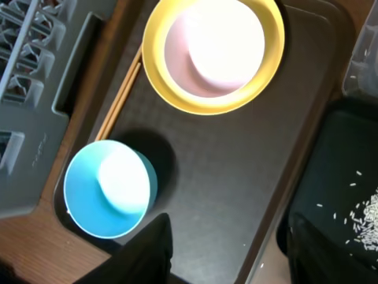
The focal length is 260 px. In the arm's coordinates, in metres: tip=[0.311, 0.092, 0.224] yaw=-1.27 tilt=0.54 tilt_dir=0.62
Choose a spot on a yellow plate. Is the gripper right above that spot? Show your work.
Yellow plate: pixel (157, 75)
Spot straight below the gripper: (259, 183)
Error right in the picture ≈ -0.132 m
Error up in the picture ≈ 0.141 m
Picture right, in the arm's axes = (cos(yaw), sin(yaw)) = (cos(-1.27), sin(-1.27)) = (0.296, -0.955)
Picture up, in the arm's axes = (-sin(yaw), cos(yaw)) = (0.955, 0.296)
Move = error right × picture right + error up × picture up = -0.132 × (0.296, -0.955) + 0.141 × (0.955, 0.296) = (0.096, 0.168) m
Goal = tip + move = (0.311, 0.092) + (0.096, 0.168) = (0.407, 0.260) m
Distance to move = √(0.096² + 0.168²) = 0.193 m
Lined up (within 0.02 m)? 0.193 ≥ 0.02, so no
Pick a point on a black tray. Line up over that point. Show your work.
Black tray: pixel (345, 158)
Spot straight below the gripper: (259, 183)
Error right in the picture ≈ 0.102 m
Error up in the picture ≈ 0.031 m
Picture right, in the arm's axes = (cos(yaw), sin(yaw)) = (cos(-1.27), sin(-1.27)) = (0.296, -0.955)
Picture up, in the arm's axes = (-sin(yaw), cos(yaw)) = (0.955, 0.296)
Move = error right × picture right + error up × picture up = 0.102 × (0.296, -0.955) + 0.031 × (0.955, 0.296) = (0.060, -0.088) m
Goal = tip + move = (0.311, 0.092) + (0.060, -0.088) = (0.371, 0.004) m
Distance to move = √(0.060² + (-0.088)²) = 0.107 m
Lined up already (within 0.02 m)? 0.107 ≥ 0.02, so no
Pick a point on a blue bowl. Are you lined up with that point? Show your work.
Blue bowl: pixel (109, 189)
Spot straight below the gripper: (259, 183)
Error right in the picture ≈ -0.211 m
Error up in the picture ≈ -0.014 m
Picture right, in the arm's axes = (cos(yaw), sin(yaw)) = (cos(-1.27), sin(-1.27)) = (0.296, -0.955)
Picture up, in the arm's axes = (-sin(yaw), cos(yaw)) = (0.955, 0.296)
Move = error right × picture right + error up × picture up = -0.211 × (0.296, -0.955) + (-0.014) × (0.955, 0.296) = (-0.076, 0.197) m
Goal = tip + move = (0.311, 0.092) + (-0.076, 0.197) = (0.235, 0.289) m
Distance to move = √((-0.076)² + 0.197²) = 0.211 m
Lined up (within 0.02 m)? 0.211 ≥ 0.02, so no
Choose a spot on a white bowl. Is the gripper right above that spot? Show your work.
White bowl: pixel (214, 39)
Spot straight below the gripper: (259, 183)
Error right in the picture ≈ -0.056 m
Error up in the picture ≈ 0.185 m
Picture right, in the arm's axes = (cos(yaw), sin(yaw)) = (cos(-1.27), sin(-1.27)) = (0.296, -0.955)
Picture up, in the arm's axes = (-sin(yaw), cos(yaw)) = (0.955, 0.296)
Move = error right × picture right + error up × picture up = -0.056 × (0.296, -0.955) + 0.185 × (0.955, 0.296) = (0.160, 0.108) m
Goal = tip + move = (0.311, 0.092) + (0.160, 0.108) = (0.471, 0.200) m
Distance to move = √(0.160² + 0.108²) = 0.193 m
Lined up (within 0.02 m)? 0.193 ≥ 0.02, so no
